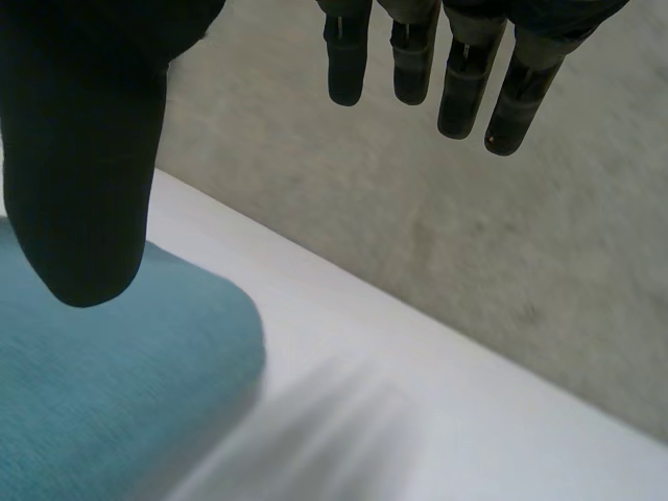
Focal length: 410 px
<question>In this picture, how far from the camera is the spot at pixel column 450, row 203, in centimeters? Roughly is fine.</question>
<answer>60 centimeters.</answer>
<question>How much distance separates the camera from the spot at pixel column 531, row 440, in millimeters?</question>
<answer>440 millimeters.</answer>
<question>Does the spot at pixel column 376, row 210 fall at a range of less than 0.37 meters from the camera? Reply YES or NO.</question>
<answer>NO.</answer>
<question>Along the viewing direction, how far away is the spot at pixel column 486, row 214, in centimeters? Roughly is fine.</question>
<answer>58 centimeters.</answer>
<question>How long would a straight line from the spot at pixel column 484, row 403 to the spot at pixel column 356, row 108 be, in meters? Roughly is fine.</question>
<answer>0.46 meters.</answer>
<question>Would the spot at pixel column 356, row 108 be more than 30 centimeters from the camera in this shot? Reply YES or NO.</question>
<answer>YES.</answer>
